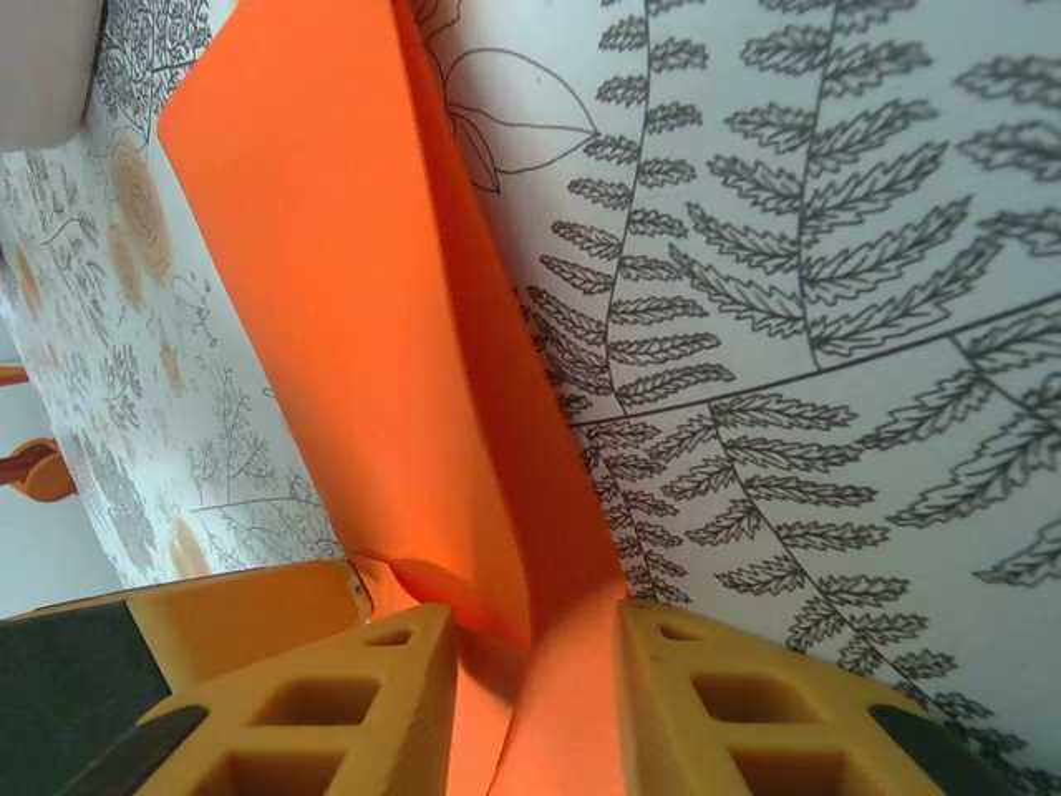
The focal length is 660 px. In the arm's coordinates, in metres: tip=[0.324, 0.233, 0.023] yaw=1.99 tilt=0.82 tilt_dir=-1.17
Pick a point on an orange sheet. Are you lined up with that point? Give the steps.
Orange sheet: pixel (307, 141)
Going straight down, the gripper lands at: (559, 618)
Offset right in the image: about -0.055 m
Offset up in the image: about 0.063 m
Image right, in the arm's axes = (cos(yaw), sin(yaw)) = (cos(1.99), sin(1.99)) = (-0.407, 0.913)
Image up, in the arm's axes = (-sin(yaw), cos(yaw)) = (-0.913, -0.407)
Move = offset right * image right + offset up * image up = -0.055 * (-0.407, 0.913) + 0.063 * (-0.913, -0.407) = (-0.035, -0.076) m
Goal = tip + move = (0.324, 0.233) + (-0.035, -0.076) = (0.289, 0.157) m
Distance to move = sqrt((-0.035)^2 + (-0.076)^2) = 0.084 m
Lined up (within 0.02 m)? 0.084 >= 0.02, so no
